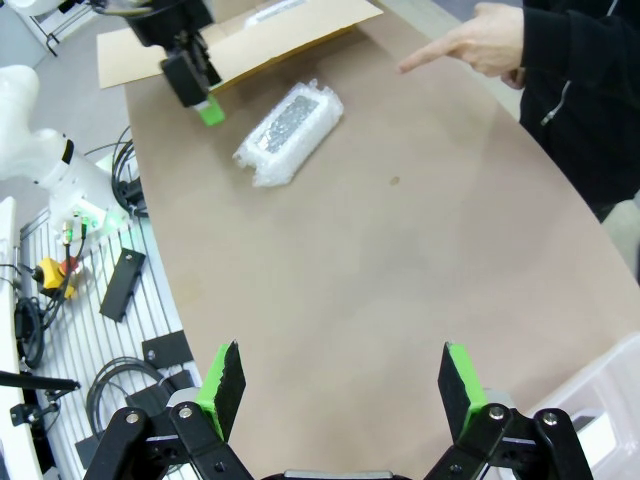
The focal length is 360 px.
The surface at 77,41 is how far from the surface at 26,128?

roughly 2961 millimeters

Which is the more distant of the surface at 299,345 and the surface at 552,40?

the surface at 299,345

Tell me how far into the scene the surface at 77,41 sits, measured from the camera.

roughly 2289 millimeters

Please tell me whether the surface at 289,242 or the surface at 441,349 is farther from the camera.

the surface at 289,242

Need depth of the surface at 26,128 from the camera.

roughly 450 millimeters

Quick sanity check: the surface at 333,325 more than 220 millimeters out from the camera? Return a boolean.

true

